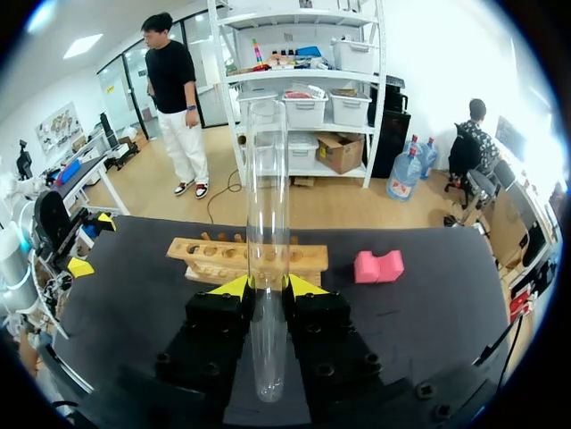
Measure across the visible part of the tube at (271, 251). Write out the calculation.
Real size ~ 2.2 cm
Endpoints: (248, 251), (288, 251)
Size in pixels = 288 - 248 = 40 px
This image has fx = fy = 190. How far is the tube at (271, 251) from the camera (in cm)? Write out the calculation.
Depth = focal length * real size / size in pixels = 190 * 2.2 / 40 = 10.5 cm
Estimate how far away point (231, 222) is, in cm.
150.2
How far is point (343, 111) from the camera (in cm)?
115.0
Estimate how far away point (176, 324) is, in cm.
24.7
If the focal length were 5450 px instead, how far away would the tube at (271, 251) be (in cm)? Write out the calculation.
Depth = focal length * real size / size in pixels = 5450 * 2.2 / 40 = 299.8 cm
